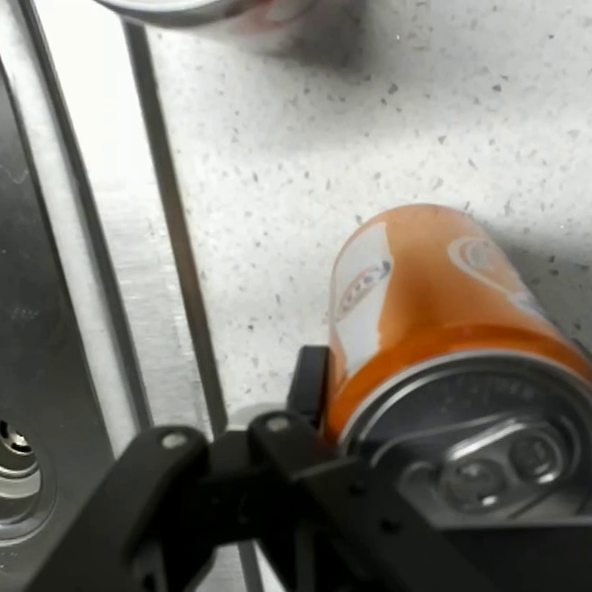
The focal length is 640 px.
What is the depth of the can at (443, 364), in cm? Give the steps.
Real span ≈ 5.3 cm
Edges: (329, 368), (589, 360)
Span in pixels = √((589 - 329)² + (368 - 360)²) = 260 px
Distance = focal length · real span / span in pixels = 640 · 5.3 / 260 = 13.0 cm
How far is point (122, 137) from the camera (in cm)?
20.9
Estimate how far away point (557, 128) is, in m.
0.195
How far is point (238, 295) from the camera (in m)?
0.225
